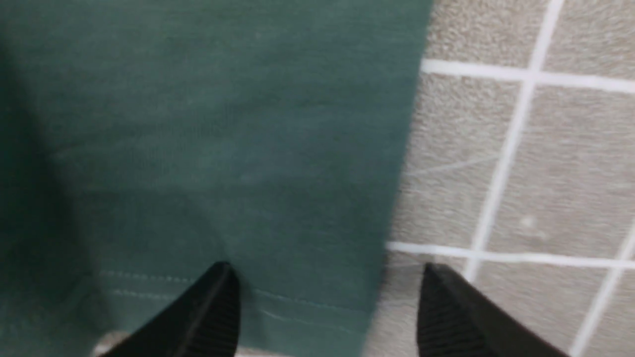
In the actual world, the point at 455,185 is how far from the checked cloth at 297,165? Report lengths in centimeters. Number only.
3.9
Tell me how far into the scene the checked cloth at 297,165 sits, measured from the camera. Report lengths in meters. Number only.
0.105
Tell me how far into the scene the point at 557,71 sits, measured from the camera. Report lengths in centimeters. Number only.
9.7
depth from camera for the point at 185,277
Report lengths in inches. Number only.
4.5
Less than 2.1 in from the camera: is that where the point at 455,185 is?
No.
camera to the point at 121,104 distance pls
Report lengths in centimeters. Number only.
10.0
